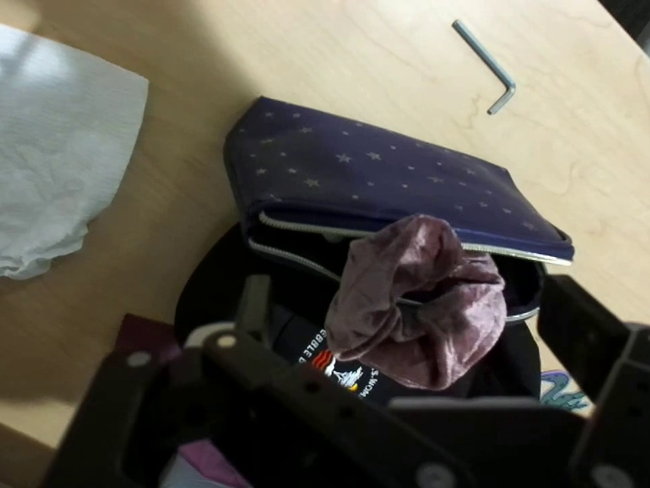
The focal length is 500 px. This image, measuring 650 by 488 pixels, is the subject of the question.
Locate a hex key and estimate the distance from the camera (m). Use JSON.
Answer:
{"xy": [487, 60], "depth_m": 0.304}

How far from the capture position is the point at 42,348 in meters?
0.365

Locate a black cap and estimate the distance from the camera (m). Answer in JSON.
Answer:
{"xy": [210, 285], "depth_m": 0.318}

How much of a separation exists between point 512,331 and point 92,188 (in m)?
0.281

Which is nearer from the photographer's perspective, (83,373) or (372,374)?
(372,374)

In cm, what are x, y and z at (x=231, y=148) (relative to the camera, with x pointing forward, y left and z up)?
(26.8, 5.0, 5.2)

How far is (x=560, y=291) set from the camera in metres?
0.149

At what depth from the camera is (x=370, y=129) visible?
0.290m

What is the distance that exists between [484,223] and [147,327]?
0.825 feet

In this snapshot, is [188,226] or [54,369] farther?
[54,369]

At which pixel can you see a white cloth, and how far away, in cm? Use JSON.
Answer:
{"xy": [15, 163], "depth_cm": 30.5}

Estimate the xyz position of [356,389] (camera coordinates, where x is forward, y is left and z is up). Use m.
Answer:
(0.324, -0.020, -0.095)

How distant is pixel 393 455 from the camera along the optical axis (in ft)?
0.242

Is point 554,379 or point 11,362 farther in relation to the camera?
point 554,379

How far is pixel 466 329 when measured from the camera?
0.213 metres

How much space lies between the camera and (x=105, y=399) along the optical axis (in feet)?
0.309

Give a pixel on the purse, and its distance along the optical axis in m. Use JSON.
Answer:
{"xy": [393, 163], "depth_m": 0.265}

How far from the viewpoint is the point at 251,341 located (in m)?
0.117

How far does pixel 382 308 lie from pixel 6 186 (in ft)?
0.848

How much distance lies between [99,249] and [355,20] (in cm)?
22.3

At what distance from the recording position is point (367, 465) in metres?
0.072

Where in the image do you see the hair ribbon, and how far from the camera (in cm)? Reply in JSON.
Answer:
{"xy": [367, 292], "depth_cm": 19.9}
